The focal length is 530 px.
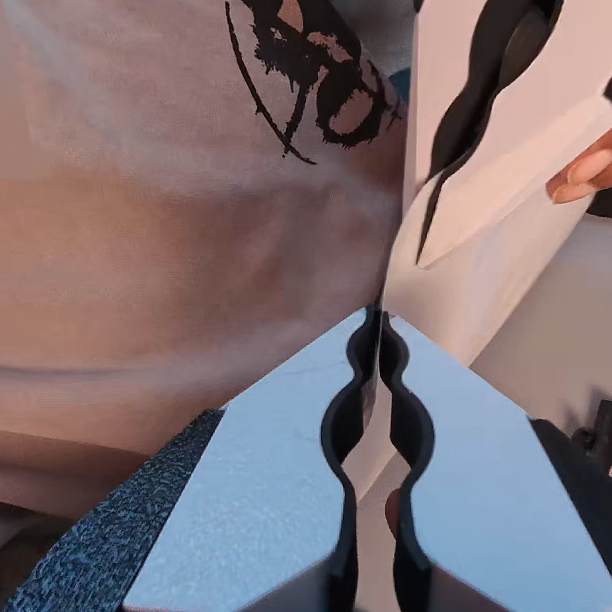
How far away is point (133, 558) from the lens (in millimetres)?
71

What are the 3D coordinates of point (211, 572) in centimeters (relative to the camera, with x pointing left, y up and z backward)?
(1.2, -3.4, -6.7)

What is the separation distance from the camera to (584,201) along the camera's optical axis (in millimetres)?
199

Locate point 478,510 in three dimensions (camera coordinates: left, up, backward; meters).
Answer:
(-0.025, -0.030, -0.071)

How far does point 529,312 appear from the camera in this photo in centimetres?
30.6

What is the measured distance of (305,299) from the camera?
13.61 inches

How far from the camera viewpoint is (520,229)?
17.2 centimetres

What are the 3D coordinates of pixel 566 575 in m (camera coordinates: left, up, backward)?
(-0.033, -0.034, -0.061)

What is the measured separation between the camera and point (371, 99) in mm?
373

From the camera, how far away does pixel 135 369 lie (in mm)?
301

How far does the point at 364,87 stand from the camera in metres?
0.37

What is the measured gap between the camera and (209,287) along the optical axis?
0.32 meters
